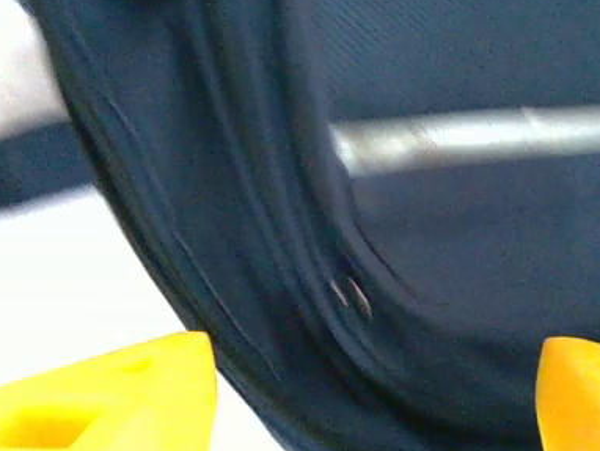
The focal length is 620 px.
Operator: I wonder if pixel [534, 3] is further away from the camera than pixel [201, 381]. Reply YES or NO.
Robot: YES
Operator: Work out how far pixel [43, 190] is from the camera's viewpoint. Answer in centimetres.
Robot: about 18.5 centimeters
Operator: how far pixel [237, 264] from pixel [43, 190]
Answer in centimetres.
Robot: about 6.9 centimeters
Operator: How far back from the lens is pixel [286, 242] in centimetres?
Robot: about 15.1 centimeters
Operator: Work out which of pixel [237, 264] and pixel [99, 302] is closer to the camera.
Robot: pixel [237, 264]
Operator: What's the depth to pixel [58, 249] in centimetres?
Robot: about 18.8 centimeters
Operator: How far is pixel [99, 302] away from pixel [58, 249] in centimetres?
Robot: about 1.9 centimeters
